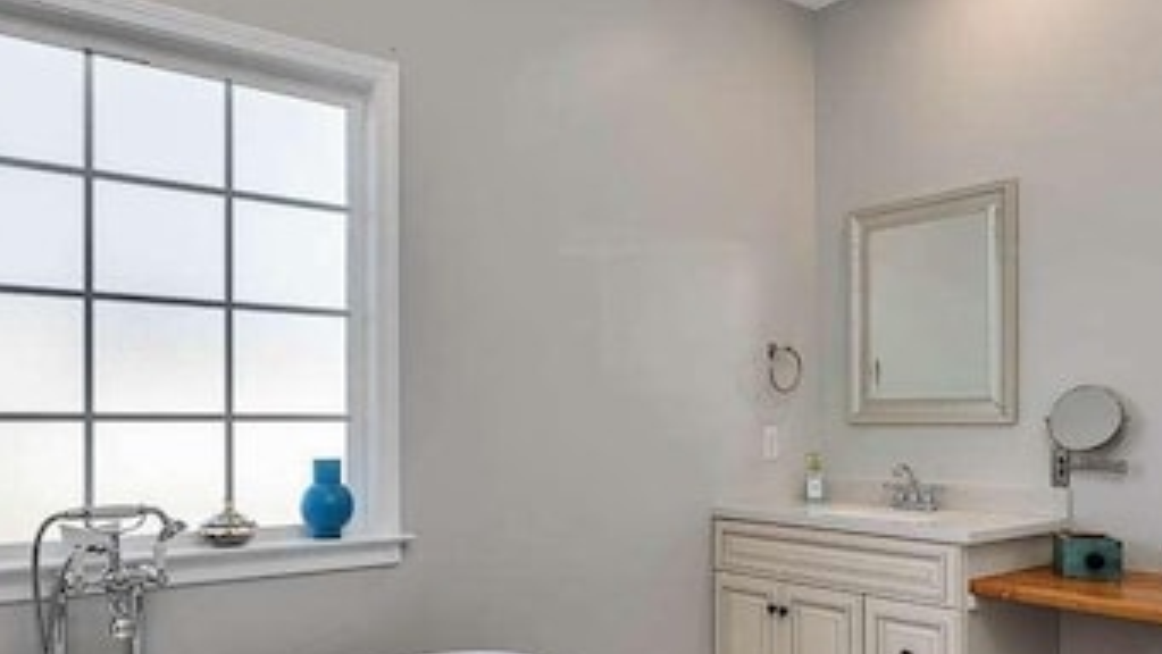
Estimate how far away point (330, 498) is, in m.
2.424
